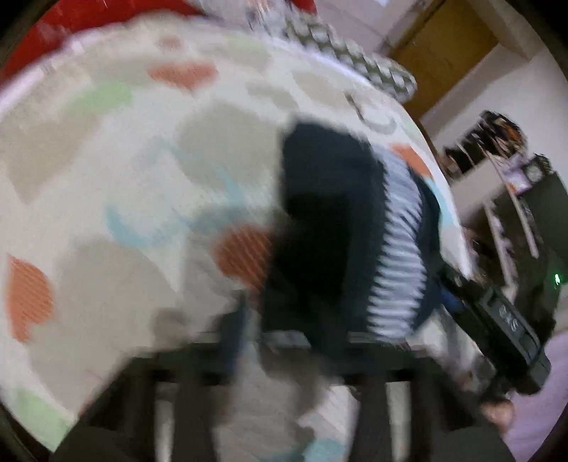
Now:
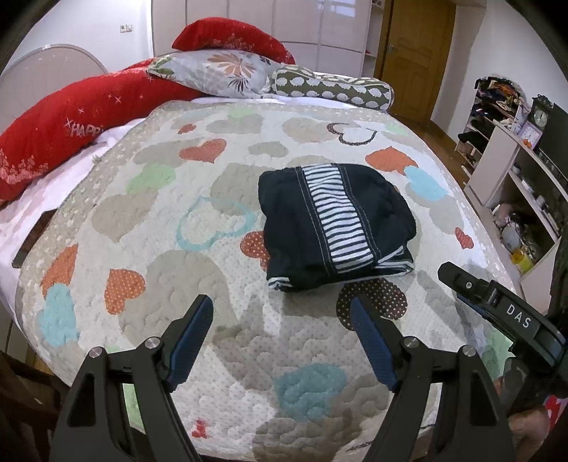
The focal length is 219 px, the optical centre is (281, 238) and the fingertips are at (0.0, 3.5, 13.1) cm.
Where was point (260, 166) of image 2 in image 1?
[260, 115]
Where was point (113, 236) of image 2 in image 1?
[21, 191]
